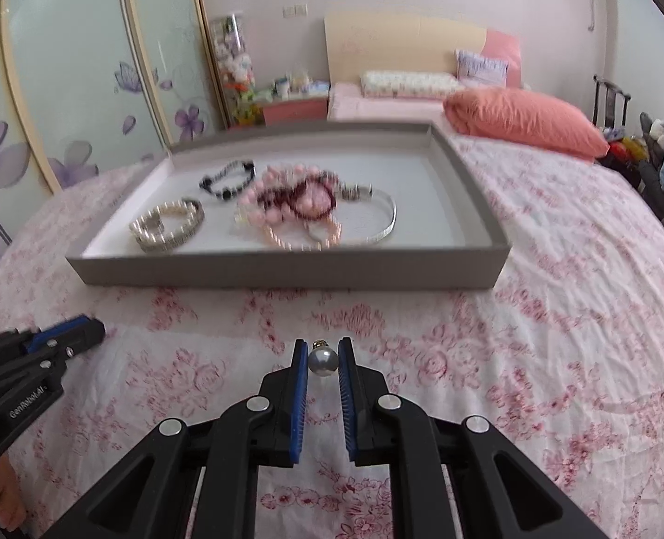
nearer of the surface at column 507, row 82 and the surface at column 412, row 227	The surface at column 412, row 227
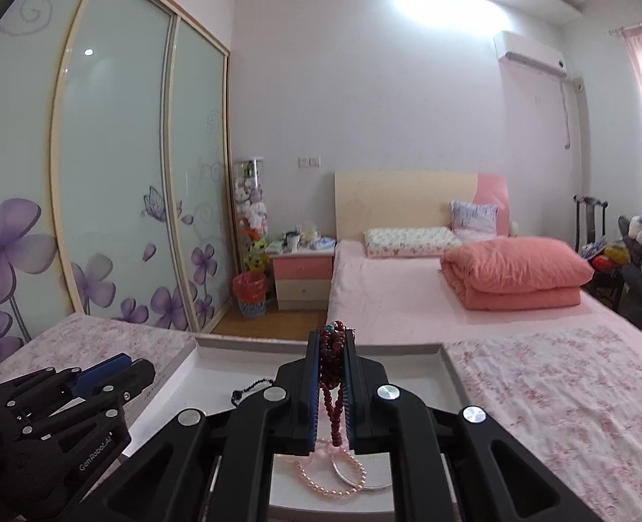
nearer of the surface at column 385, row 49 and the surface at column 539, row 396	The surface at column 539, row 396
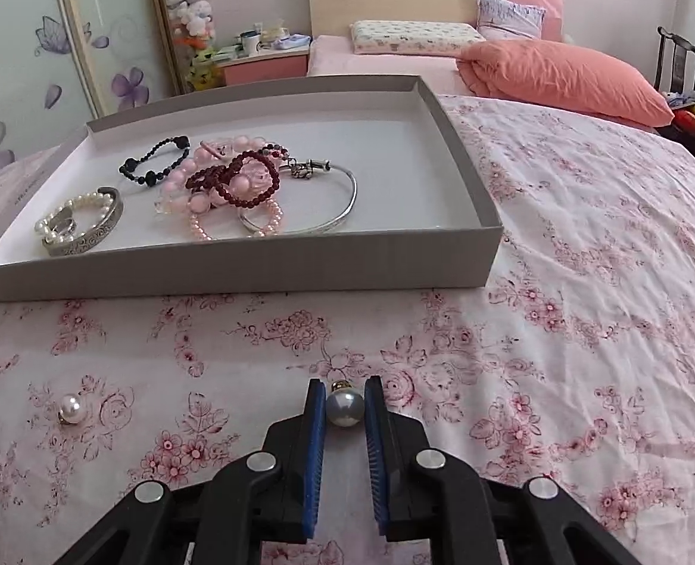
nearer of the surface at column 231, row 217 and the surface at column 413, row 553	The surface at column 413, row 553
